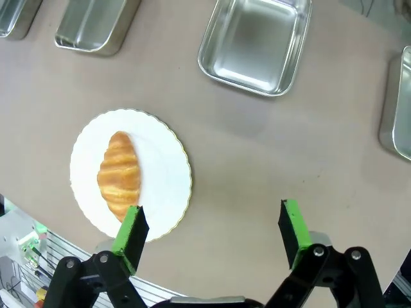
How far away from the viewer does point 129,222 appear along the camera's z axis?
11.9cm

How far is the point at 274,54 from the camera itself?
12.23 inches

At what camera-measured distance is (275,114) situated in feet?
1.059

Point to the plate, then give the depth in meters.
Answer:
[163,173], 0.341 meters

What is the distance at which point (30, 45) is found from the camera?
36.5 cm

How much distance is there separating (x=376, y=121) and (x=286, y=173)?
178 millimetres

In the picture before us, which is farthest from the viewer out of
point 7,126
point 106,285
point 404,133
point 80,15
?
point 7,126

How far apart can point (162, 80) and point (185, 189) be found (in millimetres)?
168

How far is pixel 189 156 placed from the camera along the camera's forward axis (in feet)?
1.133

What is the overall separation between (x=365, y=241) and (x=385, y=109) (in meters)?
0.223

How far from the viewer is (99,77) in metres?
0.351

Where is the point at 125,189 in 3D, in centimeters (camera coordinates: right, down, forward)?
(-12.1, 4.6, 33.1)

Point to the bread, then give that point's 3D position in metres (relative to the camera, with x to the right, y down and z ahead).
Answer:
(119, 173), at (-0.129, 0.022, 0.329)

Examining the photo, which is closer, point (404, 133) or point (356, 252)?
point (356, 252)

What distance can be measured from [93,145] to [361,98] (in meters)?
0.440

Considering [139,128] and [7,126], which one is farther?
[7,126]

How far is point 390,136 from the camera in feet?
0.884

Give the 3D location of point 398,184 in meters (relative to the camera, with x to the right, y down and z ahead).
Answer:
(0.335, 0.044, 0.302)

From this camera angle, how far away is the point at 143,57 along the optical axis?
0.337 m
